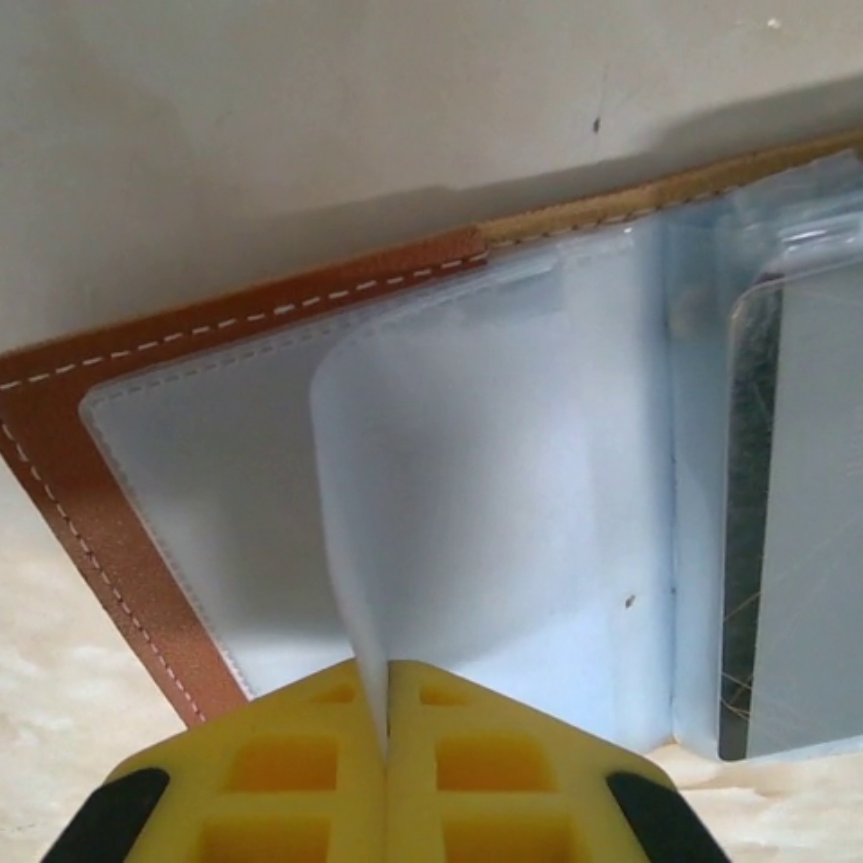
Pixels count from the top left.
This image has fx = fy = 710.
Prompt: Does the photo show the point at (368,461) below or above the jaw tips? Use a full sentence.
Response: The point at (368,461) appears above the jaw tips in the photo.

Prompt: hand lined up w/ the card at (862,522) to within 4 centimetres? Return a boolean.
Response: false

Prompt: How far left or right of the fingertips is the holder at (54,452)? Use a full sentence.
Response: The off-center distance of the holder at (54,452) from the gripper centerline is 4.2 centimetres left.

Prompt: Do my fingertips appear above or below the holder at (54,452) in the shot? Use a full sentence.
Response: In the shot, the fingertips are below the holder at (54,452).

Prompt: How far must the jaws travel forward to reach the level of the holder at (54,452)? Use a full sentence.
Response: Moving straight along its axis, the tool tip reaches the level of the holder at (54,452) after 0.9 centimetres.

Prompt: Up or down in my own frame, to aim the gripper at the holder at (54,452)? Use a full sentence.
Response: To aim directly at the holder at (54,452), the end effector must shift, in its own frame, up.

